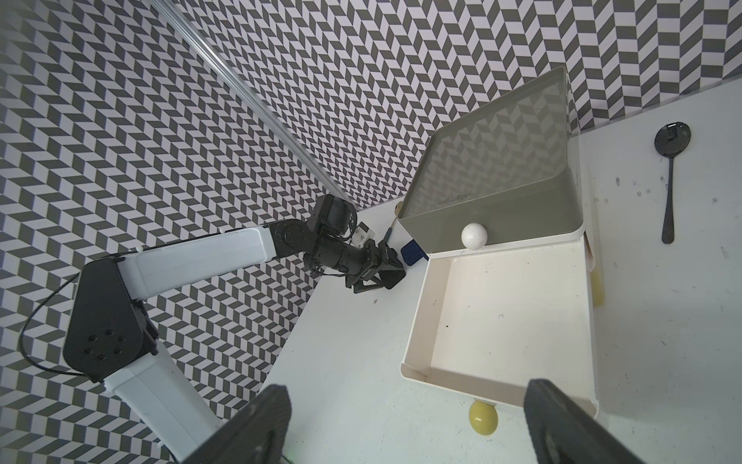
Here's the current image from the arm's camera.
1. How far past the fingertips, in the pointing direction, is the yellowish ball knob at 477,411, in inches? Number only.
3.9
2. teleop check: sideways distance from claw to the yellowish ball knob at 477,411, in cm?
right by 7.9
